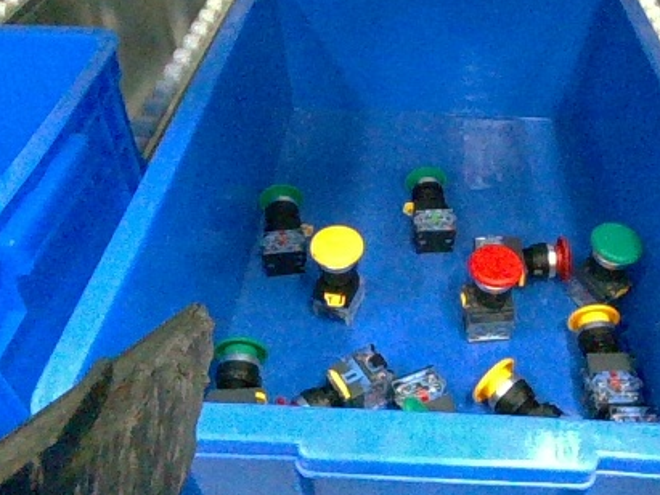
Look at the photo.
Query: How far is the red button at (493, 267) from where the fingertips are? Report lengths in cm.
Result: About 36.7 cm
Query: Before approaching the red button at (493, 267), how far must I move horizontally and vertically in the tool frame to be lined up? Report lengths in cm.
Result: 5.3 cm right; 20.9 cm down
